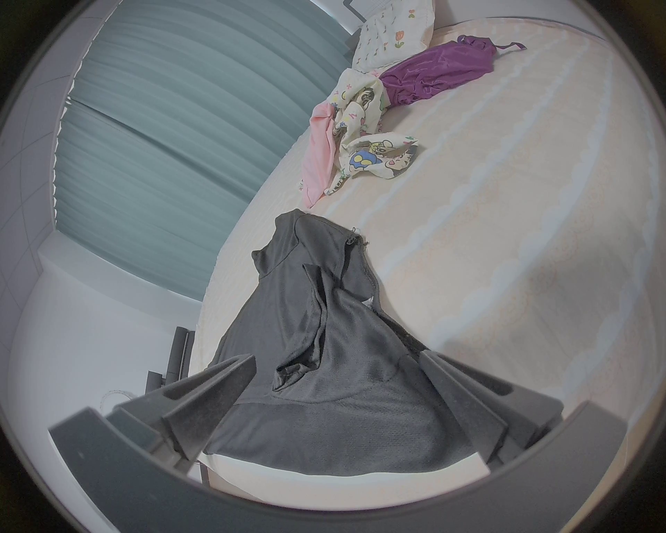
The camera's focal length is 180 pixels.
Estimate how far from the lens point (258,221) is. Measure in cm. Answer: Roughly 67.2 cm.
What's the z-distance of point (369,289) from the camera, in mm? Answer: Roughly 168 mm.
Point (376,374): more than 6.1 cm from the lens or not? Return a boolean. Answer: True
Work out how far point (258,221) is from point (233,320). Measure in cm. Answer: Roughly 40.6 cm.
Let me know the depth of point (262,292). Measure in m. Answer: Roughly 0.335 m.
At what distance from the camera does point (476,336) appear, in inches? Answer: Roughly 3.6 in.
